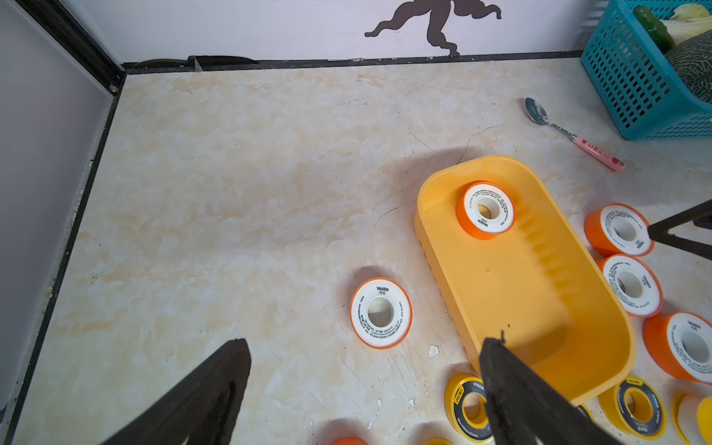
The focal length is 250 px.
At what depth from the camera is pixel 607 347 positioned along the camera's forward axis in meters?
0.256

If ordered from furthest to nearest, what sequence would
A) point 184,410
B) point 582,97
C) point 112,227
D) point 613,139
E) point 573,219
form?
point 582,97 → point 613,139 → point 573,219 → point 112,227 → point 184,410

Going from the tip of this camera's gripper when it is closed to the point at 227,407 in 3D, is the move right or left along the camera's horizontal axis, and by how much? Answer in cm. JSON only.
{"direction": "left", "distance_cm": 4.5}

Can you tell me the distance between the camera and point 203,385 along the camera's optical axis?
72 mm

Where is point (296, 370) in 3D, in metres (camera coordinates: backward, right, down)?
(-0.277, -0.069, 0.163)

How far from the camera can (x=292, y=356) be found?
11.09 inches

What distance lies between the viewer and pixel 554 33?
19.02 inches

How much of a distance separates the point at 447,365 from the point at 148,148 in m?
0.495

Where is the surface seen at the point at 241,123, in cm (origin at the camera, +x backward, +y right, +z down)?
(-39.4, -18.6, -13.4)

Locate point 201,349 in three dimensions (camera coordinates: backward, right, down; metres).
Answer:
(-0.281, -0.177, 0.143)

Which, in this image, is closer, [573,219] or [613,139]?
[573,219]

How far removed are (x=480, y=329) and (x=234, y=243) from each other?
12.61 inches

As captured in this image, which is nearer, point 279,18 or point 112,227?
point 112,227

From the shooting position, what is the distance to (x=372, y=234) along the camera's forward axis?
13.25 inches

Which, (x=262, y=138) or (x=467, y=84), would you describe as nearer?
(x=262, y=138)

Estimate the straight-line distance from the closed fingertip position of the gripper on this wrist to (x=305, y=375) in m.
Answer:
0.223

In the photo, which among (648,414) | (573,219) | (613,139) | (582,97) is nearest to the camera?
(648,414)

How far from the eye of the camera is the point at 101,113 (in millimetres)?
402

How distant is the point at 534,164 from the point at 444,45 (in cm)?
27.0

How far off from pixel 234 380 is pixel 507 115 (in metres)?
0.491

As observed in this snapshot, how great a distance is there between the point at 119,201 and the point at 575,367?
0.588 metres

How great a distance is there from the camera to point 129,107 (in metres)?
0.397

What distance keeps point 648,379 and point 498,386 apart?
0.369 meters

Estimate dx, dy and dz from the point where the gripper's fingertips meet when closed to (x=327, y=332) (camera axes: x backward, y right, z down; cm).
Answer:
(-19.7, -3.6, 8.0)

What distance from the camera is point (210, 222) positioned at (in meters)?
0.334

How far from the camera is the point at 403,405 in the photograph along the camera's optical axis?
0.269 meters

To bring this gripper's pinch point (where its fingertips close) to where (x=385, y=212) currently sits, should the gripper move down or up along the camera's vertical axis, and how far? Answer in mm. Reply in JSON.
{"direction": "up", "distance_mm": 53}
